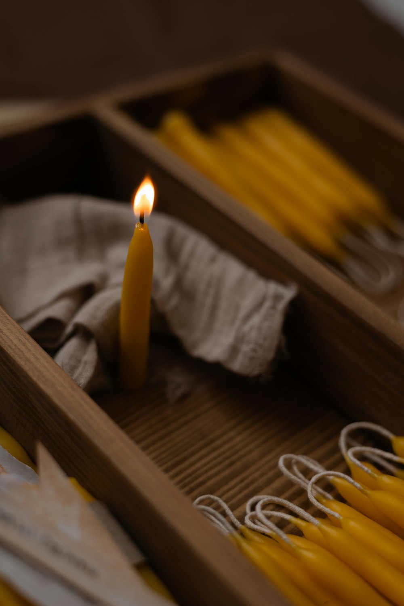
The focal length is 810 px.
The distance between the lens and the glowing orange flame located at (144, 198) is 39.1 centimeters.
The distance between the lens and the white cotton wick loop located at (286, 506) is 41.3 centimeters.
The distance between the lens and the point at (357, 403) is 46.1 centimeters.
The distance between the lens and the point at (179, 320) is 48.8 centimeters.
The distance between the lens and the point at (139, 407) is 47.0 centimeters.
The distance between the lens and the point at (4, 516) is 33.7 centimeters.
